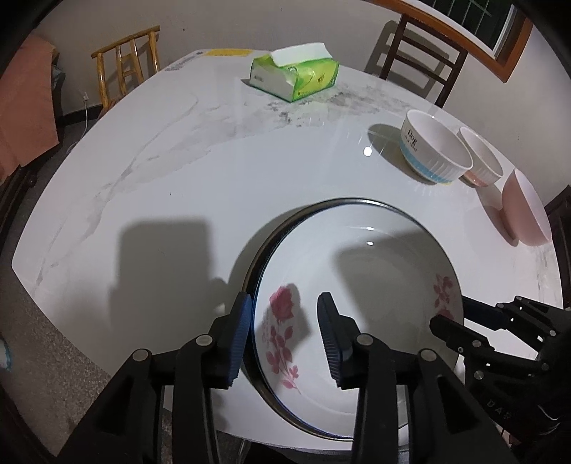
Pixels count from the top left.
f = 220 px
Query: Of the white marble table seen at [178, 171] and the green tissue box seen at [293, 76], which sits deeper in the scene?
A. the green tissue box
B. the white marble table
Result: A
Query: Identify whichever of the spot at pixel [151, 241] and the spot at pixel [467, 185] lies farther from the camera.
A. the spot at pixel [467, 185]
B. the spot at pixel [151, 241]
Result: A
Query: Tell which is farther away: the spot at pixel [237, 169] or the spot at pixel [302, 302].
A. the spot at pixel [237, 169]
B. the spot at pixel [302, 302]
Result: A
